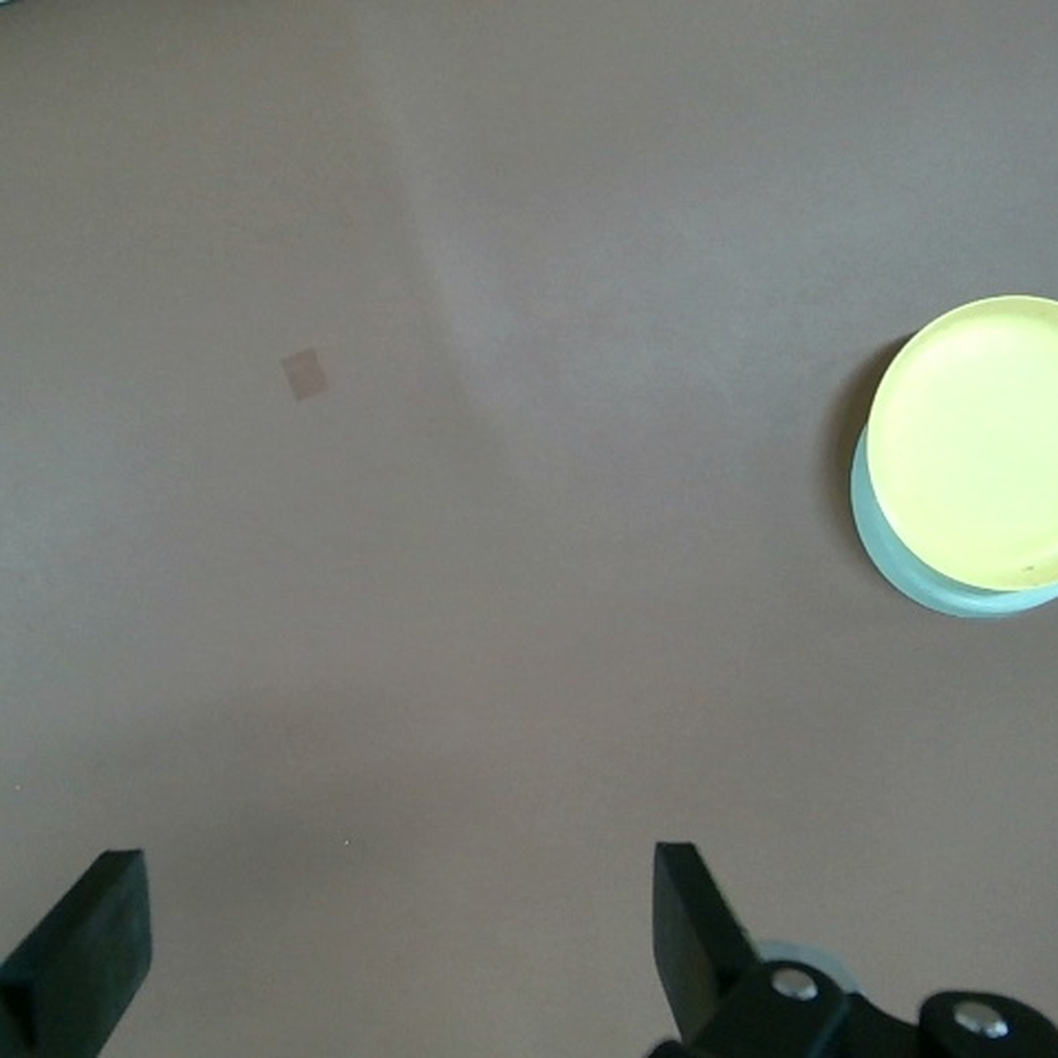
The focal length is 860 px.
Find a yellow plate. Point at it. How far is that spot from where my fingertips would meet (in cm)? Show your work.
Where the fingertips would meet: pixel (405, 861), depth ≈ 16.4 cm
Yellow plate: pixel (1015, 437), depth ≈ 54.0 cm
Forward = object depth − fingertip depth = 54.0 − 16.4 = 37.6 cm
Right of the fingertips ≈ 36.5 cm
Down from the fingertips ≈ -12.7 cm
Distance = √(forward² + right² + down²) = √(37.6² + 36.5² + (-12.7)²) = 53.9 cm
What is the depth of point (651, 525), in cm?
57.1
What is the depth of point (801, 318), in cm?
56.4
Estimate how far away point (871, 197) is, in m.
0.559
